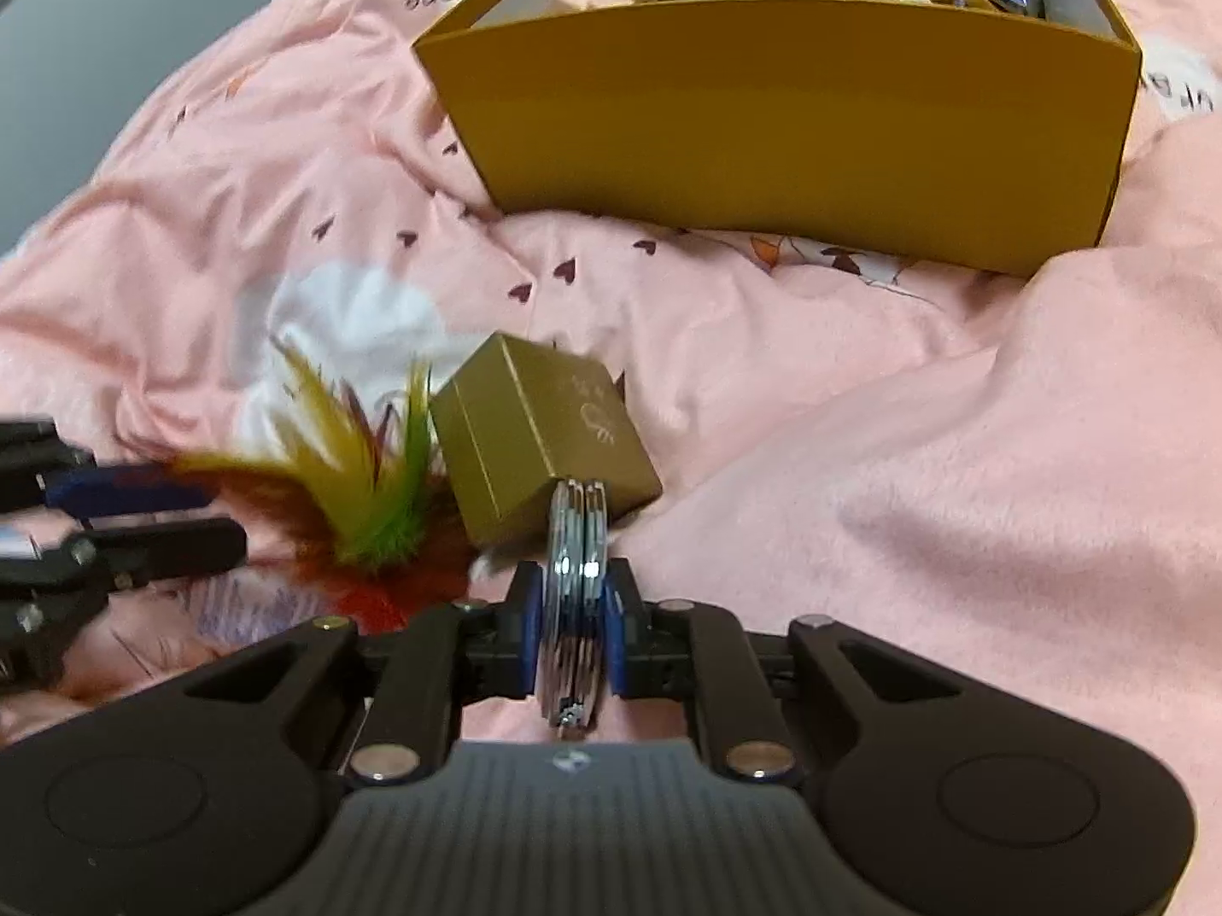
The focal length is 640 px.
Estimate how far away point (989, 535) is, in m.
0.105
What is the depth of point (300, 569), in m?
0.206
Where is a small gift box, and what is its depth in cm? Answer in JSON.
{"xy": [544, 446], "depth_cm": 18.1}
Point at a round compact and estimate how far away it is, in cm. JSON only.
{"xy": [580, 602], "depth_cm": 12.6}
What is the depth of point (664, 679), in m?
0.093
